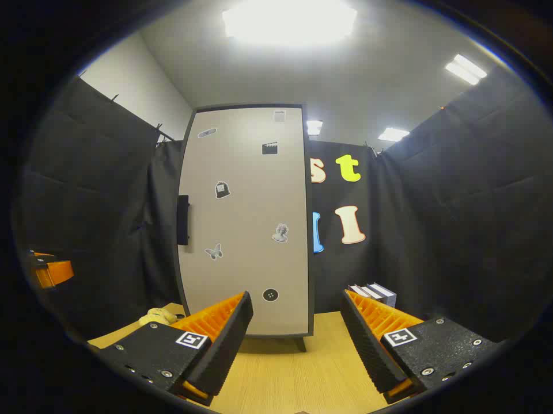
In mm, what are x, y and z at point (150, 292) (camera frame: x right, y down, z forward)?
(-1092, 793, 1128)

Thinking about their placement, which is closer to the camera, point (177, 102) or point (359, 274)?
point (359, 274)

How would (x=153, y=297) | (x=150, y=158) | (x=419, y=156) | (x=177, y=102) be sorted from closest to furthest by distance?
(x=419, y=156)
(x=153, y=297)
(x=150, y=158)
(x=177, y=102)

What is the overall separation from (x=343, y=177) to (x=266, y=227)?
102.0 centimetres

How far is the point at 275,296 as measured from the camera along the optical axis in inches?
22.24

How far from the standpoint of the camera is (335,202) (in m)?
1.31

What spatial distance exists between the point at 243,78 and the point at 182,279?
10.152ft

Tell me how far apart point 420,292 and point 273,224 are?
3.116ft

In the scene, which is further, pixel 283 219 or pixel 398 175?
pixel 398 175

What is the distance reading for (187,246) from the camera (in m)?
0.59

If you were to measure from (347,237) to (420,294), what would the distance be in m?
0.68

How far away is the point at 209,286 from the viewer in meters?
0.57

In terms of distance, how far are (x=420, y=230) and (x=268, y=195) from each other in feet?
2.97

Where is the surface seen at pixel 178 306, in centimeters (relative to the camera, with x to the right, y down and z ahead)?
(-62.9, 68.3, 87.4)

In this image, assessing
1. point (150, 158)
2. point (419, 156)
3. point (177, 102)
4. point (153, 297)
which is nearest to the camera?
point (419, 156)

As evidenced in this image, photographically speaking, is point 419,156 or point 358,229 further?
point 358,229

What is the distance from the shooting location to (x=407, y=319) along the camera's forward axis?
71 millimetres

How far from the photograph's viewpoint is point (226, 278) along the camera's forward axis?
1.907 ft

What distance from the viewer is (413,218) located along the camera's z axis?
0.91 metres

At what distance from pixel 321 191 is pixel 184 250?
1058mm

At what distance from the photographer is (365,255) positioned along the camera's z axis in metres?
1.14

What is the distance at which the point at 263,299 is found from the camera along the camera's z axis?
563 mm

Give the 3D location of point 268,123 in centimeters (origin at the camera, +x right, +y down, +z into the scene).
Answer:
(-4.0, -37.9, 67.3)
